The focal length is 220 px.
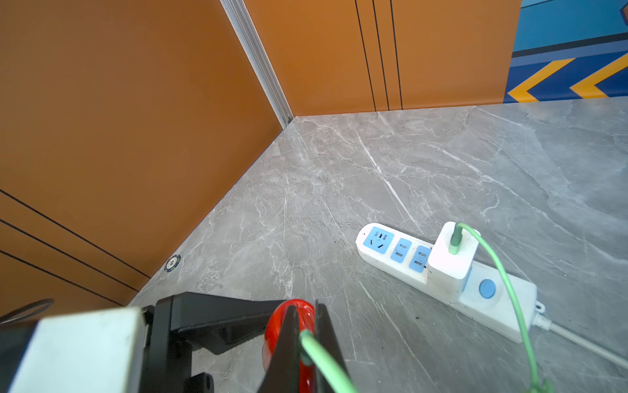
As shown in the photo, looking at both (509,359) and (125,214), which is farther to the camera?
(125,214)

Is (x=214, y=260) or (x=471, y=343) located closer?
(x=471, y=343)

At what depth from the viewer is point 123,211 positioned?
1.598 ft

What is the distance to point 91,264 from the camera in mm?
460

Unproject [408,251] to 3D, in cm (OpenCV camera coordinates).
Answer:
(13.0, 7.2, 28.3)

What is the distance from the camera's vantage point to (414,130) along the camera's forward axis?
1.578 feet

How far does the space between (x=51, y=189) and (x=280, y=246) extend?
16.89 inches

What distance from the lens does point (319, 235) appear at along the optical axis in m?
0.39

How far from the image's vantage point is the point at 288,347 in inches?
2.77

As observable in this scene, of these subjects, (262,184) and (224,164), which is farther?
(224,164)

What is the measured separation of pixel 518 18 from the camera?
369mm

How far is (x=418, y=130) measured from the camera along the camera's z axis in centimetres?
47.4

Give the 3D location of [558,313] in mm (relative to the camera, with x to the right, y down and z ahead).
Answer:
(248, 112, 218)

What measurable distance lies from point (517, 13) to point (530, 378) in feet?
1.60

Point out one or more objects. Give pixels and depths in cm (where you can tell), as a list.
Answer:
- white cube charger (448, 262): 20.5 cm
- green cable (503, 272)
- white power strip (391, 251): 29.3 cm

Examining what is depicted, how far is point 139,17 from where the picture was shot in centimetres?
46.3

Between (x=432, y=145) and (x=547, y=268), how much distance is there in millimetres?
251

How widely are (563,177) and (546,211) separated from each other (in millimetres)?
62
